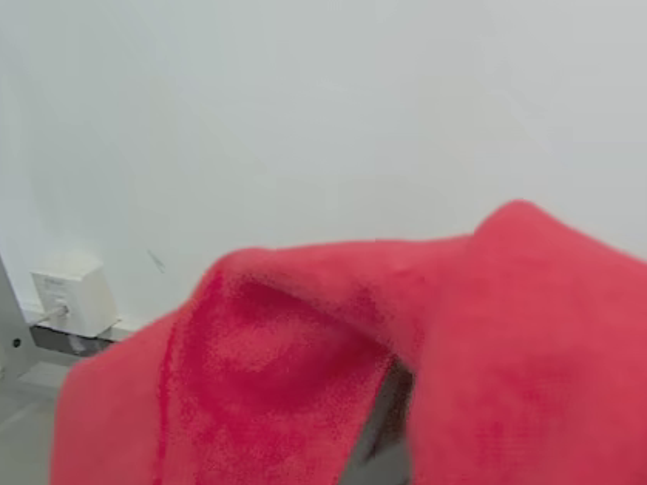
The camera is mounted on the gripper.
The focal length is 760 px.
1. Which of point <321, 167> and point <629, 70> is the camera farther from?
Point <321, 167>.
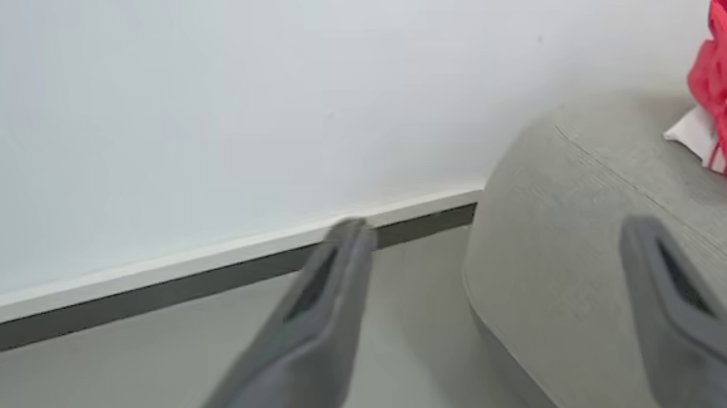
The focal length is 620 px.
2. Which of point <338, 52> and point <289, 384> is the camera farther from?
Point <338, 52>.
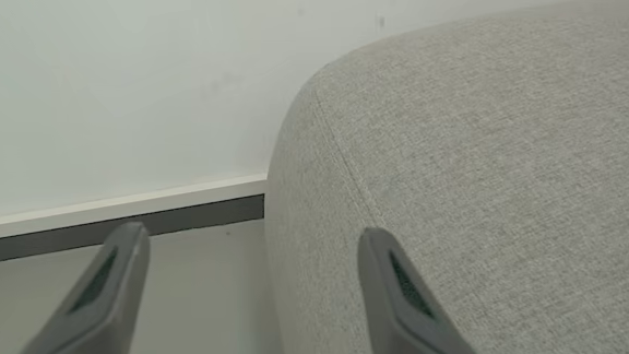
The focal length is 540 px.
3. Which of point <625, 108> and point <473, 4> is the camera farther from?
Point <473, 4>.
